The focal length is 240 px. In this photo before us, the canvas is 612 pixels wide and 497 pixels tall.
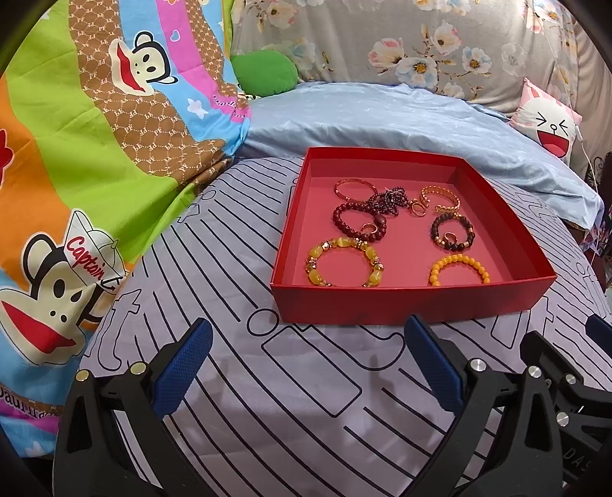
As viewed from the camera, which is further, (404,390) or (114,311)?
(114,311)

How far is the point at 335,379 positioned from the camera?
14.0 cm

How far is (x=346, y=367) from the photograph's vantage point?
14.6 centimetres

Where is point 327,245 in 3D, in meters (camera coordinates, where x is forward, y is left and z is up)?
(0.225, -0.020, 0.003)

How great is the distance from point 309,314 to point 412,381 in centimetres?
8.9

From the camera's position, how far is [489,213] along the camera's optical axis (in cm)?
22.4

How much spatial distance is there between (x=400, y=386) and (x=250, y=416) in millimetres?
103

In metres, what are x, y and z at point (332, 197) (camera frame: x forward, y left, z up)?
(0.296, -0.034, 0.065)

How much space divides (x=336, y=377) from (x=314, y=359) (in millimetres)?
20

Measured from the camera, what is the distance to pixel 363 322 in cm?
16.2

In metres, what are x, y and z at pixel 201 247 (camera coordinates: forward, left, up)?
(0.244, 0.117, 0.000)

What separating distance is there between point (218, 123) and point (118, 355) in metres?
0.493

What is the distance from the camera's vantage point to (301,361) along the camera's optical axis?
15.2 cm

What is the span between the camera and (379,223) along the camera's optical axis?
0.247 metres

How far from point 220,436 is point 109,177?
35.9 cm

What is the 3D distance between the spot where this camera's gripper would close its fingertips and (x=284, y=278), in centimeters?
4.6

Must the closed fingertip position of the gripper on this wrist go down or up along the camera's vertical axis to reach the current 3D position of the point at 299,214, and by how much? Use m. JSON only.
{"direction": "up", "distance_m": 0.069}

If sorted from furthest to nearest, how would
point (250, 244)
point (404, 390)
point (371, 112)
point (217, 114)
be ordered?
point (371, 112) > point (217, 114) > point (250, 244) > point (404, 390)

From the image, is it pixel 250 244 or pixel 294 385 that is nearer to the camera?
pixel 294 385

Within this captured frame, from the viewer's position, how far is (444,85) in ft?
2.747

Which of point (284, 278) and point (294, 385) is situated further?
point (284, 278)

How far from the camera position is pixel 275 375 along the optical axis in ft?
0.476

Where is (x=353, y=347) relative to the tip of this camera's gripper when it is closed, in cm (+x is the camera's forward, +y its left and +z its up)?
(2.5, -3.4, -3.7)

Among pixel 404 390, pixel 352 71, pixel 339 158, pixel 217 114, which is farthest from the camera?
pixel 352 71

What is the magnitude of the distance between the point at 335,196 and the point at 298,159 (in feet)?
0.449

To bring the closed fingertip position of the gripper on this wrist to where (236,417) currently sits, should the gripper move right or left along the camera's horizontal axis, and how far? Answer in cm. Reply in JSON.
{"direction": "left", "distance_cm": 4.6}

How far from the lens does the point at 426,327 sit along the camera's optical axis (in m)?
0.090
